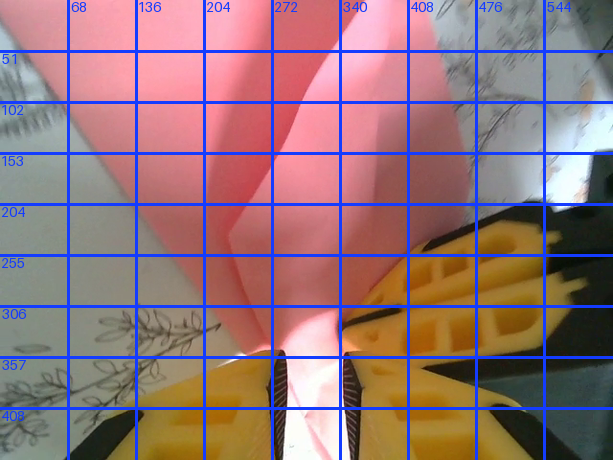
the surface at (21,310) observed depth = 2.9 inches
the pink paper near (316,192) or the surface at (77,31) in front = The surface at (77,31)
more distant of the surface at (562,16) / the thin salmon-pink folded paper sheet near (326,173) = The surface at (562,16)
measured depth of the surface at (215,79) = 3.3 inches
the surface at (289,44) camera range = 3.6 inches
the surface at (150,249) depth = 3.3 inches
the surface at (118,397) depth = 3.4 inches
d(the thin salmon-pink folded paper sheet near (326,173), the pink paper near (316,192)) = 0.2 inches
